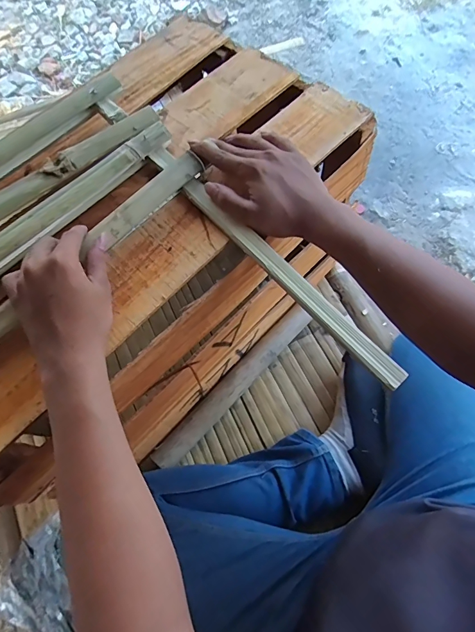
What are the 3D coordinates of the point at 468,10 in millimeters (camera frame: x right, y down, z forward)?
(1121, -1482, 1863)

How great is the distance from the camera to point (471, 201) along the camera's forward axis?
59.74 inches

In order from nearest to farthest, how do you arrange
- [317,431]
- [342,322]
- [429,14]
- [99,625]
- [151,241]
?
[99,625]
[342,322]
[151,241]
[317,431]
[429,14]

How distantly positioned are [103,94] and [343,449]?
0.596 m

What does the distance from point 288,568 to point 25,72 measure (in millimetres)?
2398

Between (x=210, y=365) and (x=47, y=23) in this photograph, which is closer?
(x=210, y=365)

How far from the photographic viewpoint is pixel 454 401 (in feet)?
1.853

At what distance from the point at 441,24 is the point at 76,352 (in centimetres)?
237.3

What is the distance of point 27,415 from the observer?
34.8cm

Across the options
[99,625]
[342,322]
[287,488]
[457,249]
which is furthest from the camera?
[457,249]

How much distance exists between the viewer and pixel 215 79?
0.507m

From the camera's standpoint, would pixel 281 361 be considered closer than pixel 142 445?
No

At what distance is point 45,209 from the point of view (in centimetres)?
40.2

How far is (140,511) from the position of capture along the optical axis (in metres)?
0.317

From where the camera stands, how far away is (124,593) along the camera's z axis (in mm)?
279

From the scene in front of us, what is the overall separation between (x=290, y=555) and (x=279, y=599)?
0.052 m

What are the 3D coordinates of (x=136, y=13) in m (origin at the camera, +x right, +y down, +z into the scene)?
(-0.524, -1.570, 1.995)

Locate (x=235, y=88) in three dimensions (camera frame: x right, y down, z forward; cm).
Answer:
(-0.2, -29.6, 49.9)

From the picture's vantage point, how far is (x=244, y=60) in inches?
20.25

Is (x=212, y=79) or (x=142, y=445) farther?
(x=142, y=445)

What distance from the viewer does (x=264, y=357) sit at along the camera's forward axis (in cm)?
69.0

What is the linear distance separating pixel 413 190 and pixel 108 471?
166.0 centimetres

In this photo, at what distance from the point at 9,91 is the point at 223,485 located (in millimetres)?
2194
